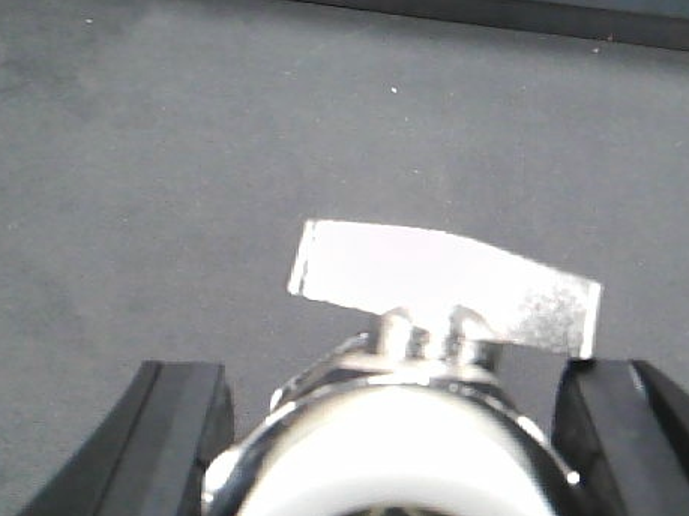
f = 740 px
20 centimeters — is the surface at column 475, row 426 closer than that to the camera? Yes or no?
Yes
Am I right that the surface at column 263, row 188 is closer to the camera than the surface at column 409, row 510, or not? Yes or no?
No
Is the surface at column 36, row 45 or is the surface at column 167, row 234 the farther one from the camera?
The surface at column 36, row 45
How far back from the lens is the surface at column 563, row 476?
9.1 centimeters
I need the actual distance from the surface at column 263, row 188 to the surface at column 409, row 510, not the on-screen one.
54.1 centimeters
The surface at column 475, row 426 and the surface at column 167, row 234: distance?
53.0 centimeters
